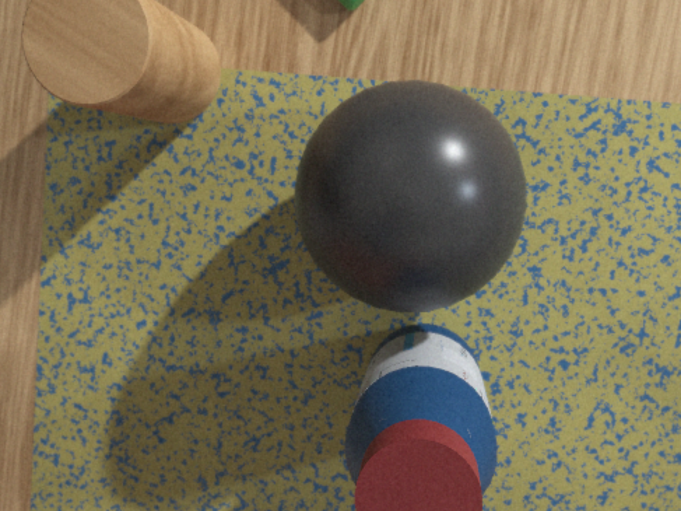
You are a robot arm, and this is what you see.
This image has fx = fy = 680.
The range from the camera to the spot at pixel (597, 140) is 0.240 metres.
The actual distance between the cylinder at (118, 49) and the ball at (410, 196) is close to 0.092 metres.
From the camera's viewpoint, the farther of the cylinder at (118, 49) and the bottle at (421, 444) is the cylinder.
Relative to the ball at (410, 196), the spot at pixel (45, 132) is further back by 0.088 metres.
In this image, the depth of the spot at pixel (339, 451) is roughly 0.266 metres.
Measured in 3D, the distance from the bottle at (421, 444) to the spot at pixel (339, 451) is 0.112 metres.
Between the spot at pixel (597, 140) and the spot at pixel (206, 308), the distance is 0.158 metres.
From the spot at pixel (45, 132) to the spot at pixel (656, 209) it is 0.230 metres.
